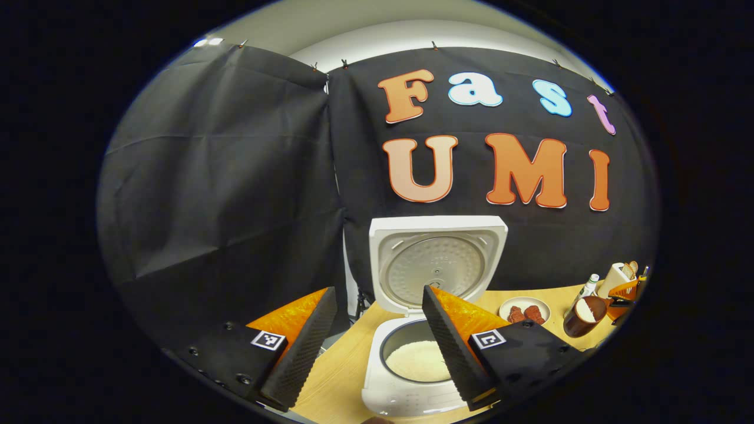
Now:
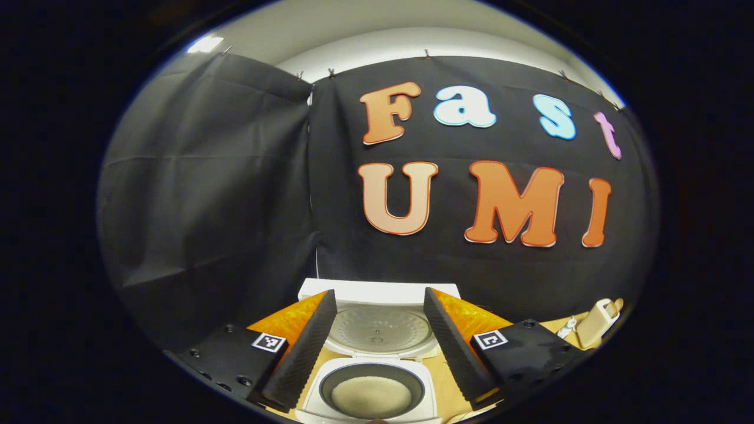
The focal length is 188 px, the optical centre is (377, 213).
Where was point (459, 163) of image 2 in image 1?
[475, 136]
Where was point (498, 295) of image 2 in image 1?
[520, 255]
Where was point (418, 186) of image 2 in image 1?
[441, 156]
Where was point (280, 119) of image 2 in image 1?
[303, 104]
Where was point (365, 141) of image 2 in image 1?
[388, 120]
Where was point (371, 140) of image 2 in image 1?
[394, 119]
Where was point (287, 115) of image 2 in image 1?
[308, 100]
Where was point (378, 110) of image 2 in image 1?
[397, 93]
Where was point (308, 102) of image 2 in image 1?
[325, 90]
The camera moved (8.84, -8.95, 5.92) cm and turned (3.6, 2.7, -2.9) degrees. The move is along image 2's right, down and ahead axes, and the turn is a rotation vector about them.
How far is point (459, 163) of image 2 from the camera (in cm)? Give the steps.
Match in image 1: (475, 136)
Lens distortion: too large to triangulate
Estimated depth ≈ 60.3 cm
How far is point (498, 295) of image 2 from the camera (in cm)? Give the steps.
Match in image 1: (520, 255)
Lens distortion: too large to triangulate
Estimated depth ≈ 52.5 cm
